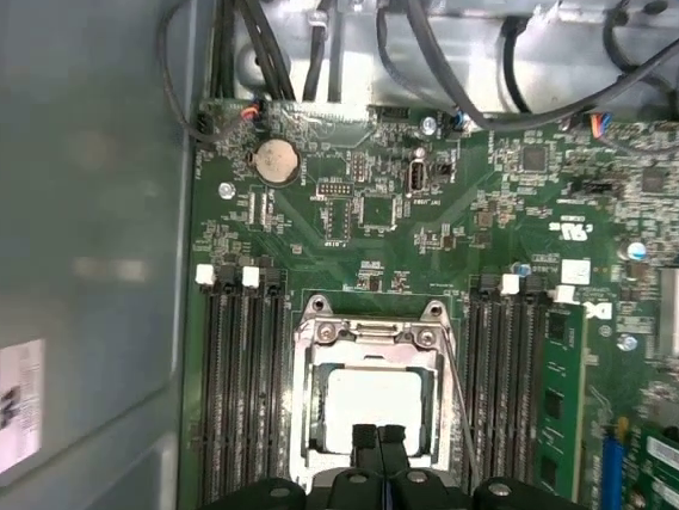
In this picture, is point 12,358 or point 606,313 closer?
point 12,358

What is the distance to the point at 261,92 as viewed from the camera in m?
0.244

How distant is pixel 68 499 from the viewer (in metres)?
0.141

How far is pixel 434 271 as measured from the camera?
0.224m

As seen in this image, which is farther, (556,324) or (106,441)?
(556,324)

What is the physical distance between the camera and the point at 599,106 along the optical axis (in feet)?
0.765

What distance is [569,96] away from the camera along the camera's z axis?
23.8cm

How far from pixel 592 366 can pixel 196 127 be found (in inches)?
8.66

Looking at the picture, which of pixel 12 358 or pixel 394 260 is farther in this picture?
pixel 394 260

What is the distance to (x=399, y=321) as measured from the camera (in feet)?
0.718

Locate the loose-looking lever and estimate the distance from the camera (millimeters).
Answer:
(455, 387), 220 millimeters

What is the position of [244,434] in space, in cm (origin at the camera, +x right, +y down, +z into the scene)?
(-4.4, 8.4, 22.0)

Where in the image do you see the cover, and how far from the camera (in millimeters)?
(369, 335), 218 millimeters

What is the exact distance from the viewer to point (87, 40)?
0.140 metres

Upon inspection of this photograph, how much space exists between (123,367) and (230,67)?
6.12 inches

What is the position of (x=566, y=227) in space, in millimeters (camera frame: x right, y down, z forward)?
(108, -13, 223)

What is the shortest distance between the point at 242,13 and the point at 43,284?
0.172 m

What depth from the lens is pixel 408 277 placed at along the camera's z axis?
0.224 meters

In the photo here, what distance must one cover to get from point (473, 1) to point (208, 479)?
0.226m
